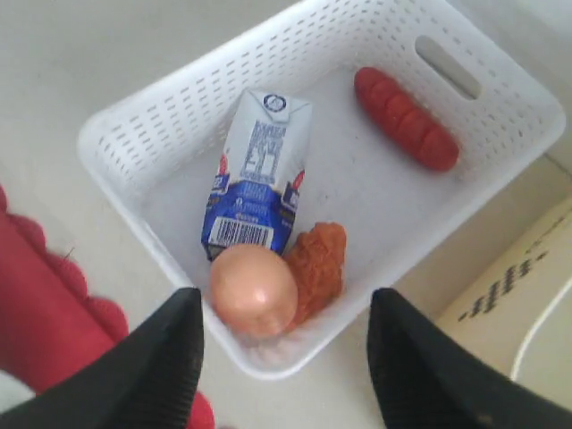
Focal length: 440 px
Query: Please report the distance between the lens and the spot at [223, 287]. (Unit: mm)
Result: The spot at [223, 287] sits about 200 millimeters away.
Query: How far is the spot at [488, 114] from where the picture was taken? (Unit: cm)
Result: It's 26.8 centimeters away.
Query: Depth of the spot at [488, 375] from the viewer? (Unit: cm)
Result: Estimated at 7.7 centimeters.
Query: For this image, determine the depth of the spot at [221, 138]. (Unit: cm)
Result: 29.9 centimeters, roughly.
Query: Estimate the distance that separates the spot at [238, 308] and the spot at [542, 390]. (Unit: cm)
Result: Around 20.0 centimeters.
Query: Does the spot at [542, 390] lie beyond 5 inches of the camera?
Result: yep
